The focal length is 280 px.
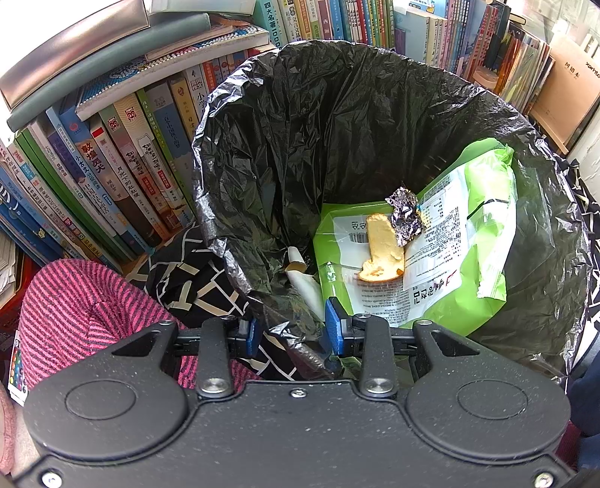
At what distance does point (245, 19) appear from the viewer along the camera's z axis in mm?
213

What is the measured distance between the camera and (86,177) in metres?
0.225

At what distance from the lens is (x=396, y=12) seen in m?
0.294

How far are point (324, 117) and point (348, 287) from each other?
0.561ft

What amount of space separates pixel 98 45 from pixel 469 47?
23.33 inches

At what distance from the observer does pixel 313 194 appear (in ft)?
0.956

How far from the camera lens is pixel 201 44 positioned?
0.663 feet

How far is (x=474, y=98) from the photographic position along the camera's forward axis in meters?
0.202

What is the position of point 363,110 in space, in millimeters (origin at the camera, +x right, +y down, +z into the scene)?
(64, -126, 253)

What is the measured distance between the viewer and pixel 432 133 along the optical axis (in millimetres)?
252

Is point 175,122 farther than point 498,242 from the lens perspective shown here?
Yes

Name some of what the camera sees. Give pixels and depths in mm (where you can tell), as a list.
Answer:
- foil scrap [404, 216]
- green snack bag [461, 244]: 203 mm
- black bin liner [300, 150]: 249 mm

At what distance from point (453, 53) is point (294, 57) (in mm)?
396

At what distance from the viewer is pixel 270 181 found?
0.220m

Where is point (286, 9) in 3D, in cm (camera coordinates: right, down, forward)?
(-1.4, -26.0, 24.2)

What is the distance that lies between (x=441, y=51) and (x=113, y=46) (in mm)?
447

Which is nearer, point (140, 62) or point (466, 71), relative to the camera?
point (140, 62)

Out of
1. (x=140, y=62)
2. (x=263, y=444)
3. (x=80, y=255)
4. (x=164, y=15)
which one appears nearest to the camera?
(x=263, y=444)
